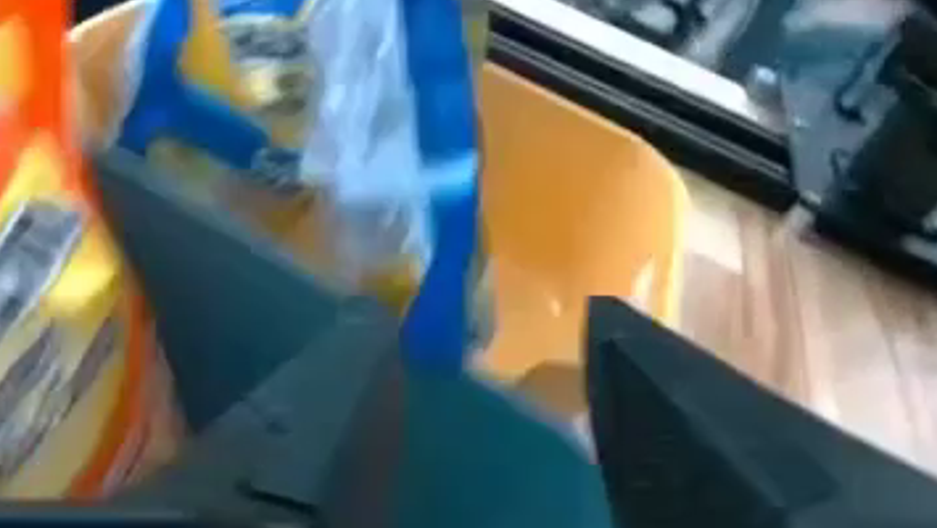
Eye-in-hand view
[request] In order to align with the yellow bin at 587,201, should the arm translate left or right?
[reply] Right
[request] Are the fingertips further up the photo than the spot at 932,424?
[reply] Yes
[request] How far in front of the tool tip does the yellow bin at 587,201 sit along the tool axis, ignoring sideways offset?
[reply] 0.226 metres
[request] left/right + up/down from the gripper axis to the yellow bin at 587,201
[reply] Right 0.054 metres, then down 0.068 metres
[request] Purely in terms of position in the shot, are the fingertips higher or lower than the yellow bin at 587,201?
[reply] Lower
